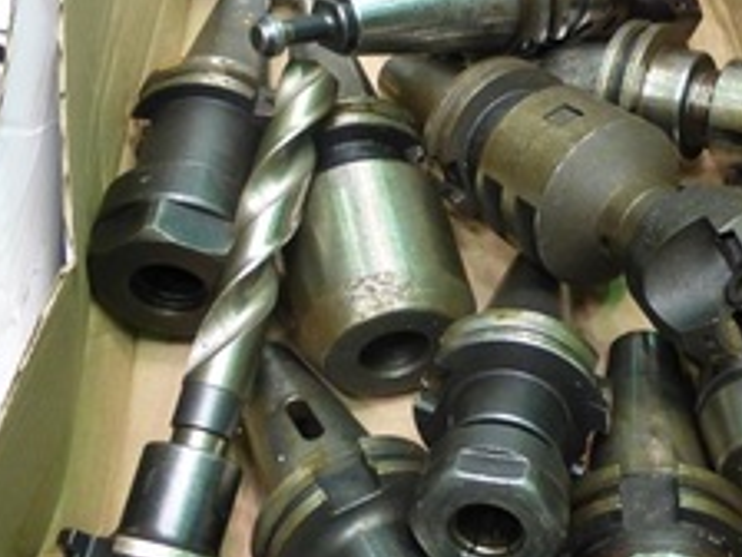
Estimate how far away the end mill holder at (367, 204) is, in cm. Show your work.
Edge pixels: (395, 108), (356, 399)
Real size across the view ≈ 11.6 cm
Size in pixels = √((395 - 356)² + (399 - 108)²) = 294 px
Focal length ≈ 1100 px
Distance from the camera = focal length × real size / size in pixels = 1100 × 11.6 / 294 = 43.4 cm
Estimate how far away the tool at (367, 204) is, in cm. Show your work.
Edge pixels: (395, 108), (356, 399)
Real size across the view ≈ 11.6 cm
Size in pixels = √((395 - 356)² + (399 - 108)²) = 294 px
Distance from the camera = focal length × real size / size in pixels = 1100 × 11.6 / 294 = 43.4 cm
